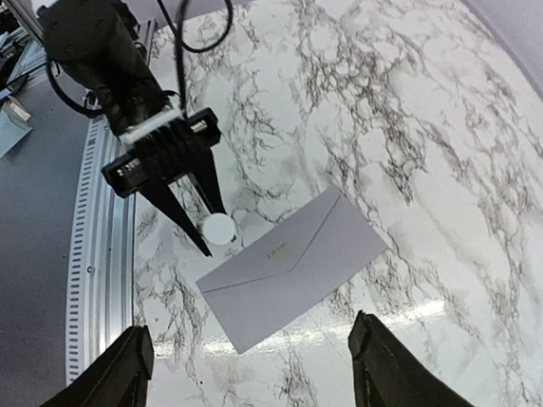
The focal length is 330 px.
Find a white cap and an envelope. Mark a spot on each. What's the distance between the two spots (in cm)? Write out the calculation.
White cap: pixel (216, 227), depth ≈ 20.2 cm
Envelope: pixel (284, 273), depth ≈ 38.1 cm
Gap in the image plane ≈ 10.8 cm
Depth gap = 38.1 − 20.2 = 17.9 cm
Distance = √(gap in the image plane² + depth gap²) = √(10.8² + 17.9²) = 20.9 cm
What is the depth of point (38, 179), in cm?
58.9
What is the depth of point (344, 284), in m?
0.357
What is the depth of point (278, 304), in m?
0.366
